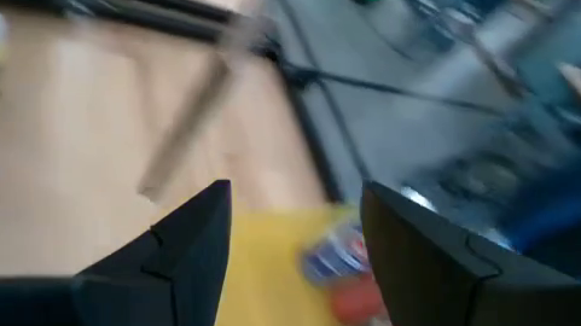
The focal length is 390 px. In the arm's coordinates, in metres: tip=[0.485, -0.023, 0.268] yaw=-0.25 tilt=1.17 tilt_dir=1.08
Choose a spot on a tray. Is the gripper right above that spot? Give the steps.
Tray: pixel (266, 268)
Where the gripper would land: below the picture
Gap right in the picture ≈ 0.149 m
Gap up in the picture ≈ 0.119 m
Picture right, in the arm's axes = (cos(yaw), sin(yaw)) = (cos(-0.25), sin(-0.25)) = (0.969, -0.247)
Picture up, in the arm's axes = (-sin(yaw), cos(yaw)) = (0.247, 0.969)
Move = gap right × picture right + gap up × picture up = 0.149 × (0.969, -0.247) + 0.119 × (0.247, 0.969) = (0.174, 0.079) m
New position = tip + move = (0.485, -0.023) + (0.174, 0.079) = (0.659, 0.056) m
Length of the move = √(0.174² + 0.079²) = 0.191 m
Lined up (within 0.02 m)? 0.191 ≥ 0.02, so no
